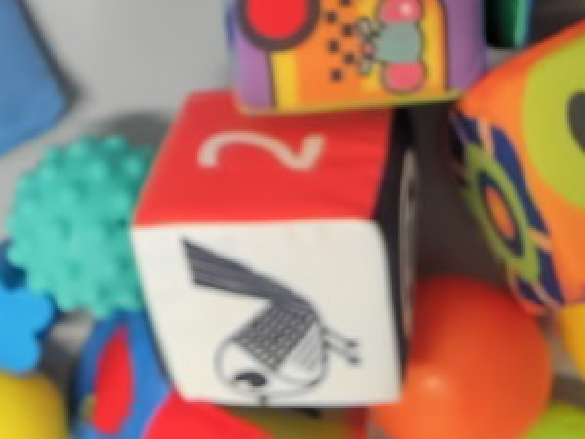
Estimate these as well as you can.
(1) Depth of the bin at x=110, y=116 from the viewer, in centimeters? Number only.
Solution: 39.6
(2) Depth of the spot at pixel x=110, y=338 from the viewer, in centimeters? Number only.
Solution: 39.8
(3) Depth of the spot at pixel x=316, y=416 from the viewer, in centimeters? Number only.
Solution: 37.3
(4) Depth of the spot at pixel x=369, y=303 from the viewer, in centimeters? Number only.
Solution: 30.4
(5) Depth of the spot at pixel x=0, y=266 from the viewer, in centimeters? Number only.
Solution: 38.4
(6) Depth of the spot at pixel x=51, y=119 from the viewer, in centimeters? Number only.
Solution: 37.9
